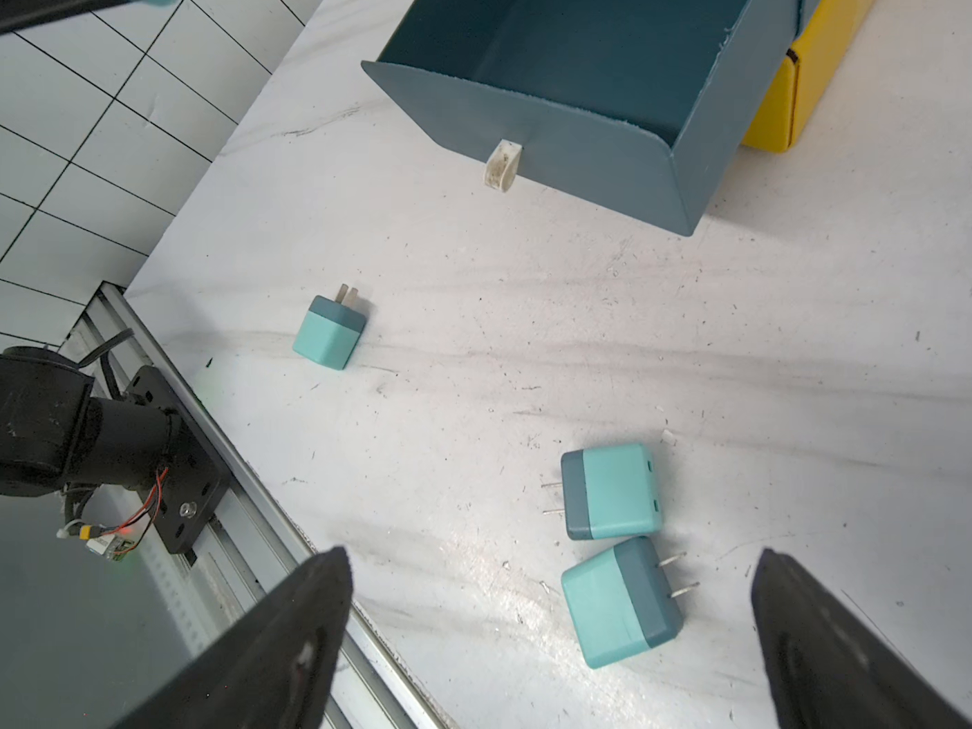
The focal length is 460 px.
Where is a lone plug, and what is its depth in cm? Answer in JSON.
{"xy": [330, 332], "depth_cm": 35.6}
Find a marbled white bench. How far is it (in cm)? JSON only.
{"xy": [909, 402], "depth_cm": 21.9}
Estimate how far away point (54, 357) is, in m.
0.34
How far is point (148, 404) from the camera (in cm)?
43.9
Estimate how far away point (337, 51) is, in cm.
55.9
